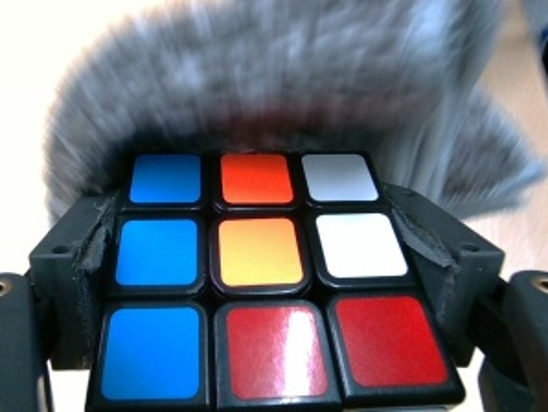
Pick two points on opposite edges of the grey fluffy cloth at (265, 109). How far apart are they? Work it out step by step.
Real size ≈ 13.4 cm
Edge pixels: (53, 110), (497, 108)
Apparent size = √((497 − 53)² + (110 − 108)²) = 444 px
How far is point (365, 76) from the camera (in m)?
0.097
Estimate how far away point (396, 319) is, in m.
0.066
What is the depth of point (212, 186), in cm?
8.7
